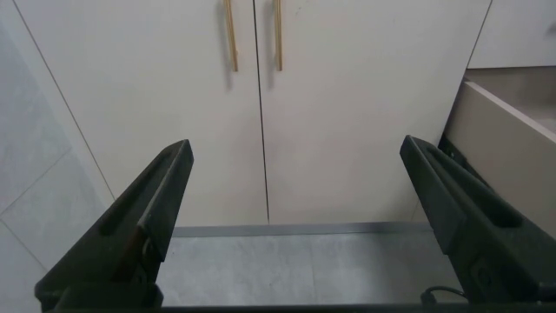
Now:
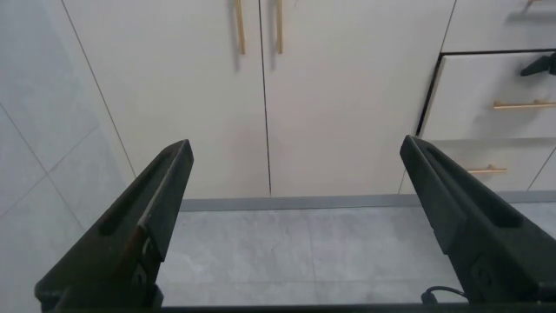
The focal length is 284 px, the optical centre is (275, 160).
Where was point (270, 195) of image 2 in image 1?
[268, 222]
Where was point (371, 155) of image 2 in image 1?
[382, 181]
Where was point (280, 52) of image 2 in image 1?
[279, 69]
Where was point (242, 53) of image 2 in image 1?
[235, 69]
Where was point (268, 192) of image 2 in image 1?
[266, 220]
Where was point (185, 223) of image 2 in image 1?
[174, 251]
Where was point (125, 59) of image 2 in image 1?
[97, 76]
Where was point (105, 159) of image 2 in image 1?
[79, 188]
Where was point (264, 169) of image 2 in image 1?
[261, 195]
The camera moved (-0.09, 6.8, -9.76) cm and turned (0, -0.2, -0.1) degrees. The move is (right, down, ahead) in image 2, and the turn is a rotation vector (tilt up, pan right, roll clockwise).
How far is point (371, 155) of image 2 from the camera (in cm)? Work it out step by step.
Match in image 1: (382, 181)
Lens distortion: small
Without the rotation = (382, 181) rotated by (0, 0.2, 0.1) degrees = (383, 181)
Disparity in y = 181 − 155 = 26 px
Pixels from centre = 181 − 160 = 21 px
Depth = (focal length × move down − pixels from centre × move ahead) / disparity = (284 × 6.8 − 21 × (-9.76)) / 26 = (1931.2 − (-204.96)) / 26 = 2136.16 / 26 = 82.2 cm
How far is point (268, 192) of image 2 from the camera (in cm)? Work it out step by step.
Match in image 1: (266, 220)
Lens distortion: small
Without the rotation = (266, 220) rotated by (0, 0.2, 0.1) degrees = (267, 220)
Disparity in y = 220 − 192 = 28 px
Pixels from centre = 220 − 160 = 60 px
Depth = (focal length × move down − pixels from centre × move ahead) / disparity = (284 × 6.8 − 60 × (-9.76)) / 28 = (1931.2 − (-585.6)) / 28 = 2516.8 / 28 = 89.9 cm
